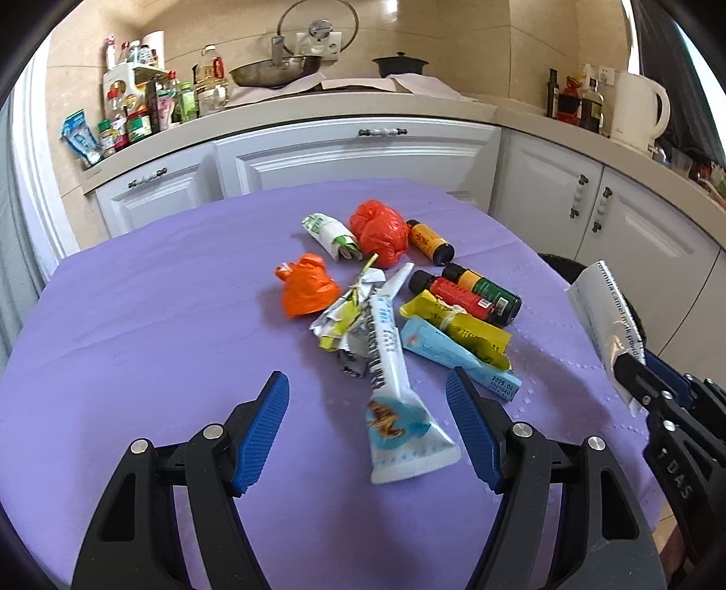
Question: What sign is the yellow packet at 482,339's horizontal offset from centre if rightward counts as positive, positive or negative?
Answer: positive

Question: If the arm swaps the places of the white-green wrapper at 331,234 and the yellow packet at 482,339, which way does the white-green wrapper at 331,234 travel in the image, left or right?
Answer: right

